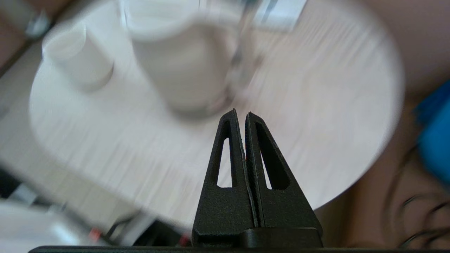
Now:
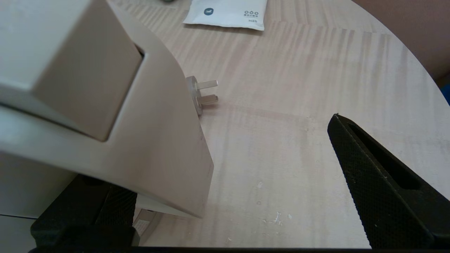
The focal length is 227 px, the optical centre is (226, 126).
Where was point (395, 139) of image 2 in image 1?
[368, 87]
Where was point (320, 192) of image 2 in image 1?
[318, 108]
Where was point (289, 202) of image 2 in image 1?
[300, 111]
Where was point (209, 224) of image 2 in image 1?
[258, 115]
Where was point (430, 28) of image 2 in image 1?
out of view
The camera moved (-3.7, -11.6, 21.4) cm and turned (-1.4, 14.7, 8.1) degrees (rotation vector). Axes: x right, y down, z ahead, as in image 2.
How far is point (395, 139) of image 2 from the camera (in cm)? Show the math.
In image 1: (368, 87)
Lens distortion: small
Without the rotation = (368, 87) rotated by (1.4, -14.7, -8.1) degrees = (291, 72)
Parallax in x = 291 - 395 = -104 px
Pixels from centre = 291 - 226 = 65 px
Depth = (focal length * move right - pixels from centre * move ahead) / parallax = (227 * (-3.7) - 65 * 21.4) / (-104) = (-839.9 - 1391) / (-104) = -2230.9 / (-104) = 21.5 cm
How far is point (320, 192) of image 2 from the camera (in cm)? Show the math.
In image 1: (318, 108)
Lens distortion: small
Without the rotation = (318, 108) rotated by (1.4, -14.7, -8.1) degrees = (252, 96)
Parallax in y = 96 - 192 = -96 px
Pixels from centre = 96 - 126 = -30 px
Depth = (focal length * move down - pixels from centre * move ahead) / parallax = (227 * (-11.6) - (-30) * 21.4) / (-96) = (-2633.2 - (-642)) / (-96) = -1991.2 / (-96) = 20.7 cm
